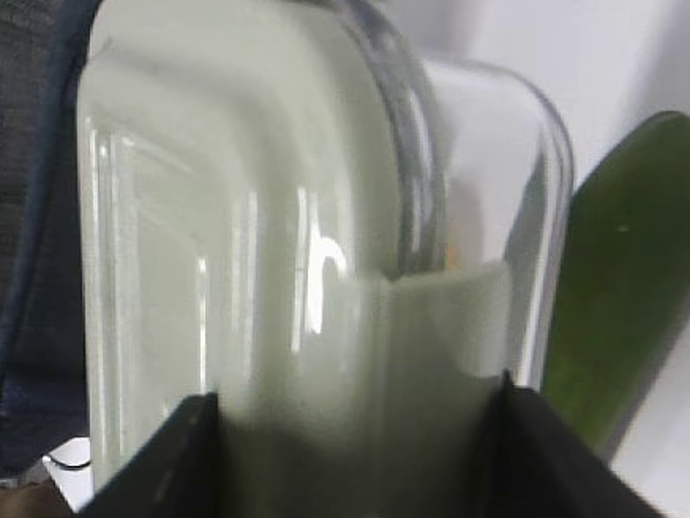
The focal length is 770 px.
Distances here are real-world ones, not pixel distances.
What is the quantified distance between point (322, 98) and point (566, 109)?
246mm

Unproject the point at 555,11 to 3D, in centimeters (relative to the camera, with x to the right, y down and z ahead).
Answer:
(8.8, -10.4, 32.7)

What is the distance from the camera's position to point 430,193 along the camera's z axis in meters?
0.094

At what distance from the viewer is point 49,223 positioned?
29.7 cm

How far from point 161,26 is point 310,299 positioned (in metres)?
0.053

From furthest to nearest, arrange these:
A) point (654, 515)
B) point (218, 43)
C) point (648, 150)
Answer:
1. point (648, 150)
2. point (218, 43)
3. point (654, 515)

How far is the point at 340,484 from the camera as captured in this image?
9.7 centimetres

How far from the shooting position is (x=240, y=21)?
10.3cm

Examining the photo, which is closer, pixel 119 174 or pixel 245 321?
pixel 245 321

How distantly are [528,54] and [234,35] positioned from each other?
255 mm

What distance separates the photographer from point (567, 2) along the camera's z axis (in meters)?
0.323

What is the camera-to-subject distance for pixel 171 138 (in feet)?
0.367

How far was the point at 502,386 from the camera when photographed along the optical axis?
0.111 meters

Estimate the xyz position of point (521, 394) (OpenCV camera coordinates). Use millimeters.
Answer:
(26, 19, 111)

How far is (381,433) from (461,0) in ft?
1.027

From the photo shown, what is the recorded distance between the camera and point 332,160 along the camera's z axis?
0.091 meters

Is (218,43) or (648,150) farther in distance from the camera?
(648,150)

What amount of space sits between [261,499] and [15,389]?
232 millimetres

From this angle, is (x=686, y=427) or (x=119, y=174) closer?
(x=119, y=174)

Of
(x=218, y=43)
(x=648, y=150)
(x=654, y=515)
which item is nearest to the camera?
(x=654, y=515)

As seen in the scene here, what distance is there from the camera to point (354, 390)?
0.093 metres

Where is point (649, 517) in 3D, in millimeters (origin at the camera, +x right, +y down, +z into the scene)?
(32, 27, 80)
